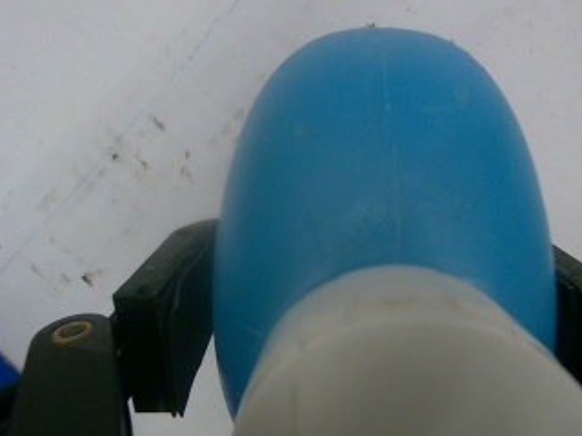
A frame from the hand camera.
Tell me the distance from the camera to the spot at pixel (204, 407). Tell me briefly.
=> 9.8 inches or so.
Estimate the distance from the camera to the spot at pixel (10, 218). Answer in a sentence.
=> The camera is 9.4 inches from the spot at pixel (10, 218).
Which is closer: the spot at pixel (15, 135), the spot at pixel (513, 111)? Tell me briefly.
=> Going with the spot at pixel (513, 111).
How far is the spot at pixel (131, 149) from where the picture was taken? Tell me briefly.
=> Somewhere near 8.8 inches.
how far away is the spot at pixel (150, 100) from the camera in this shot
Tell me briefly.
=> Estimated at 8.5 inches.
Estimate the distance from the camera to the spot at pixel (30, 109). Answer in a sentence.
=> The spot at pixel (30, 109) sits about 8.9 inches away.
